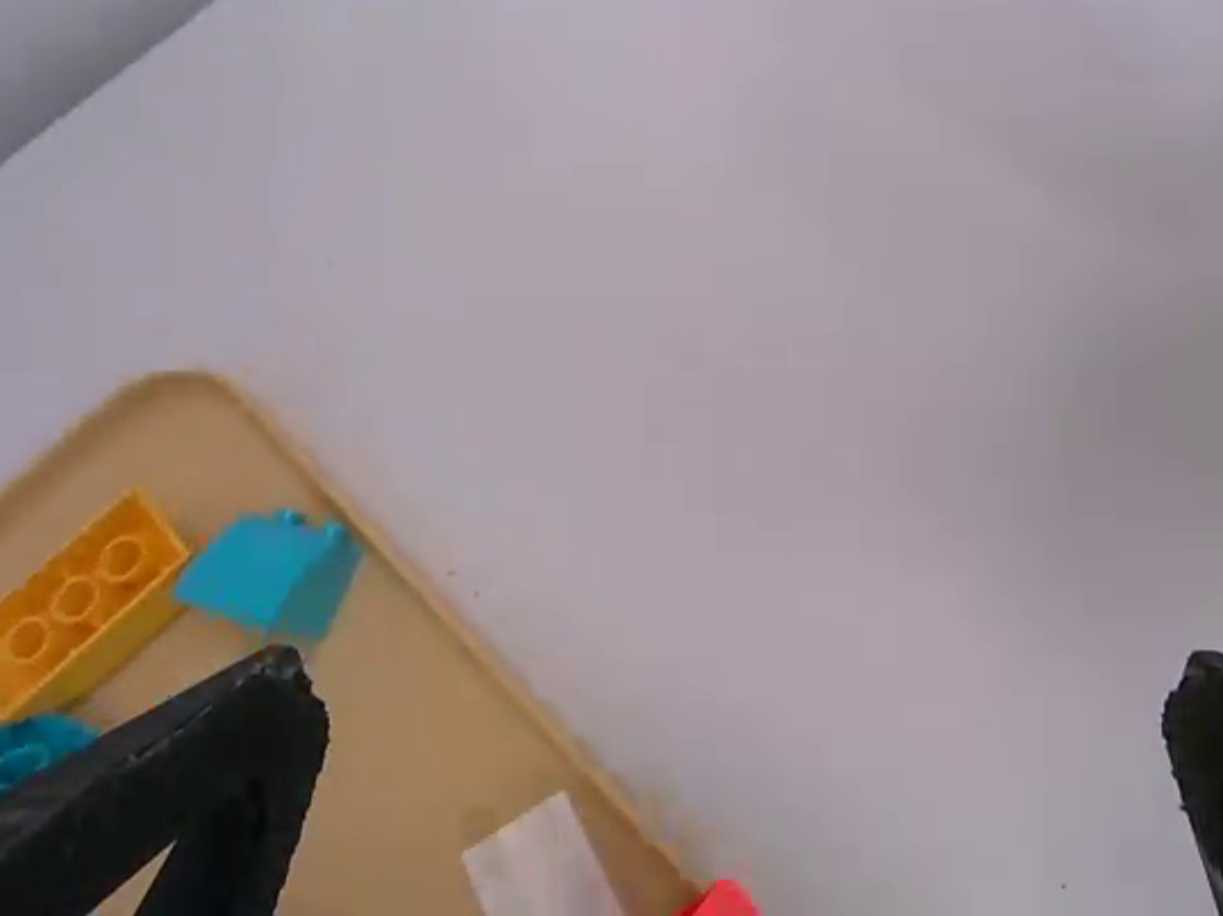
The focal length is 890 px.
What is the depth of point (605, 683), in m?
0.265
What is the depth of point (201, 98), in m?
0.352
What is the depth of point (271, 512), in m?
0.287
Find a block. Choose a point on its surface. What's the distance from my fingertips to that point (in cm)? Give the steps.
Where the fingertips would meet: pixel (740, 701), depth ~ 9.5 cm
Block: pixel (92, 608), depth ~ 25.7 cm
Ahead = object depth - fingertip depth = 25.7 - 9.5 = 16.2 cm
Right of the fingertips ~ -18.9 cm
Down from the fingertips ~ 3.3 cm
Straight-line distance = sqrt(ahead**2 + right**2 + down**2) = sqrt(16.2**2 + (-18.9)**2 + 3.3**2) = 25.1 cm
